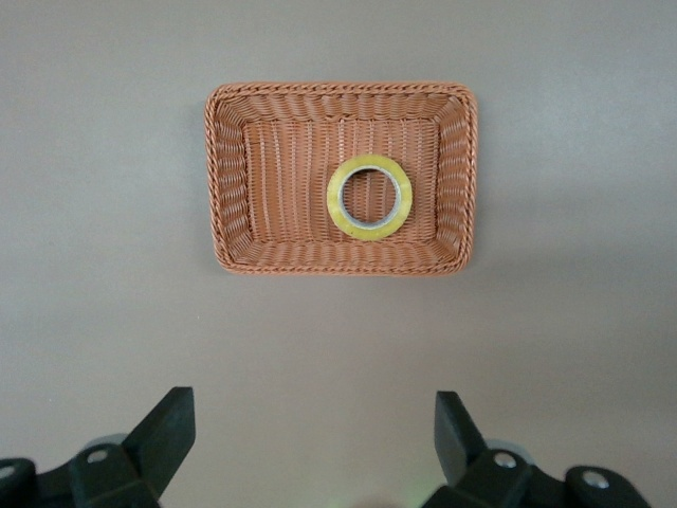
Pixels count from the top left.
the basket real width:
245 mm
the basket max extent:
347 mm
distance camera to the basket:
572 mm
